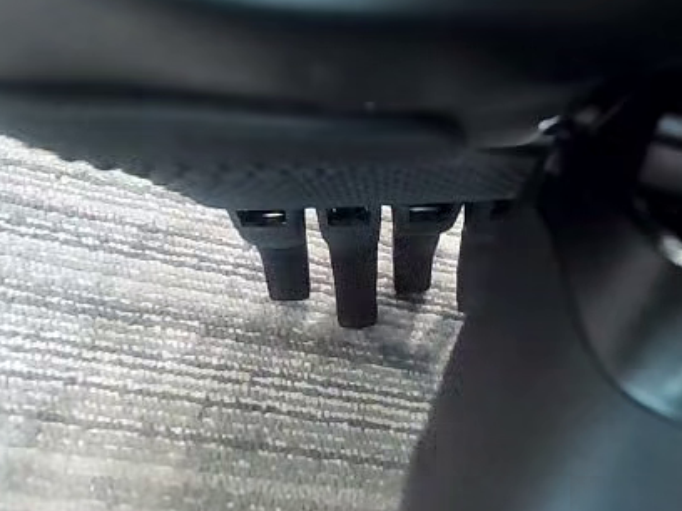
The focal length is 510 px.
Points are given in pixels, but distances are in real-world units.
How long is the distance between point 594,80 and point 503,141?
0.016m

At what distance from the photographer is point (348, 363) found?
0.198 meters

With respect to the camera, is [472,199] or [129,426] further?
[129,426]

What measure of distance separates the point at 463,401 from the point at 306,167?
0.143 ft

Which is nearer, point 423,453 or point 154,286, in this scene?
point 423,453

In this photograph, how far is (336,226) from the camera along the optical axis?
0.413 ft

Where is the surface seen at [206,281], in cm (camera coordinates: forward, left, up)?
(20.5, 5.2, -1.1)

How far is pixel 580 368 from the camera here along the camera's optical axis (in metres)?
0.054

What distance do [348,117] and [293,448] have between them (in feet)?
0.467

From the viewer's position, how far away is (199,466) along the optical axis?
0.173 meters

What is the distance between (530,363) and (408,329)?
14.9cm

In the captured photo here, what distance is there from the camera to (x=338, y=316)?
0.618 feet

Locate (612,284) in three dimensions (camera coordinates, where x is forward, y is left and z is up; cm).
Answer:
(5.1, -2.9, -0.3)

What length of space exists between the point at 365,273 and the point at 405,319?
0.066 metres

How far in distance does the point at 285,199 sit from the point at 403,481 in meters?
0.127

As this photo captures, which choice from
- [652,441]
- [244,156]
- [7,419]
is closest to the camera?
[652,441]

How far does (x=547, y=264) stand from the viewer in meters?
0.058

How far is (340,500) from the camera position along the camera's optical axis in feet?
0.571

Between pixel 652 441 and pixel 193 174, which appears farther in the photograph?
pixel 193 174

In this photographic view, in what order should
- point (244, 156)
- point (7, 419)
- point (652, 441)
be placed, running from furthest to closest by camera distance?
point (7, 419) > point (244, 156) > point (652, 441)

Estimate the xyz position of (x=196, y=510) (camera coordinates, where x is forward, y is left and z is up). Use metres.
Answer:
(0.167, 0.046, -0.082)

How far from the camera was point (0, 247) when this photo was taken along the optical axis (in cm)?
19.8

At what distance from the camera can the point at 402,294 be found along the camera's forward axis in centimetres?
21.3
